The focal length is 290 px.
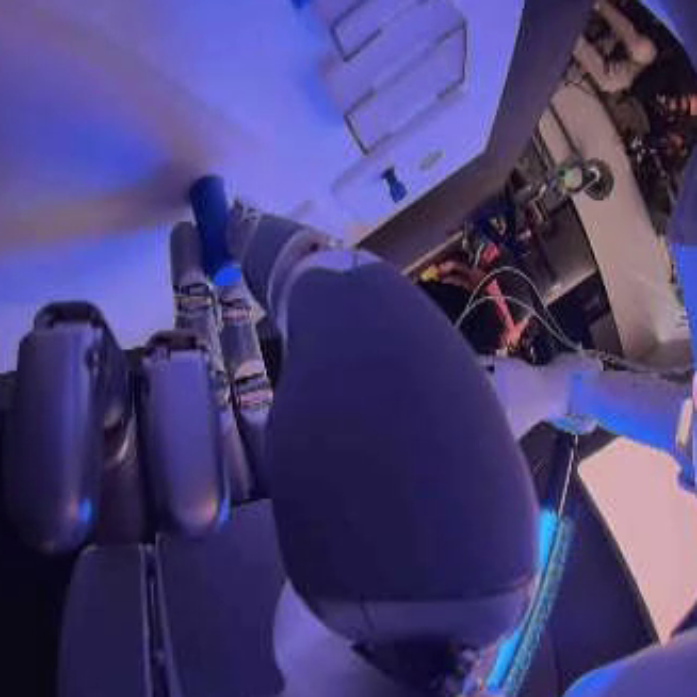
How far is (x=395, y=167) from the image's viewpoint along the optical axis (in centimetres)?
21.1

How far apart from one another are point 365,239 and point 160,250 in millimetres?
274

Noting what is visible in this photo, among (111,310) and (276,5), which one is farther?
(111,310)

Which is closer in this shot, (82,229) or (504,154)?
(82,229)

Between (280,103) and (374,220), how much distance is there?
8.46 inches

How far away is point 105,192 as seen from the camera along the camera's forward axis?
0.083 meters

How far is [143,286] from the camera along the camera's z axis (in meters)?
0.158

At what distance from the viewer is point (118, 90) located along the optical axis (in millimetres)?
56

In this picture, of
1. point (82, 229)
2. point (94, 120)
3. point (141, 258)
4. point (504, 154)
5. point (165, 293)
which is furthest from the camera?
point (504, 154)

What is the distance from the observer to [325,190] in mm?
196

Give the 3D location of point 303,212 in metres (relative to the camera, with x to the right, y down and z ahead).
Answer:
(-0.033, -0.083, 0.205)

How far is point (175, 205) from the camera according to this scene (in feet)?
0.389

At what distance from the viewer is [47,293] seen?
95 millimetres

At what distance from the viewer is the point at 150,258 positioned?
139 mm

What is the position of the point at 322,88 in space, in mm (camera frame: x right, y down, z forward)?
(-9, -98, 113)

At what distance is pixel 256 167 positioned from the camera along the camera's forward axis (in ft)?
0.443

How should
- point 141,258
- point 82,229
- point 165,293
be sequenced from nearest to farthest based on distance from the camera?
1. point 82,229
2. point 141,258
3. point 165,293

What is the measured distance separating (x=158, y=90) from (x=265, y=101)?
4.7cm

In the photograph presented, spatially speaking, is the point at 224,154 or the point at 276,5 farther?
the point at 224,154

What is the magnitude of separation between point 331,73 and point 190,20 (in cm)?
6.7

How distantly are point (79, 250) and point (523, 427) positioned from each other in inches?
20.15

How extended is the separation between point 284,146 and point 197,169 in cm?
4.8

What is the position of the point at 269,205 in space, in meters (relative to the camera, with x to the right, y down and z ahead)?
(-0.051, -0.076, 0.174)
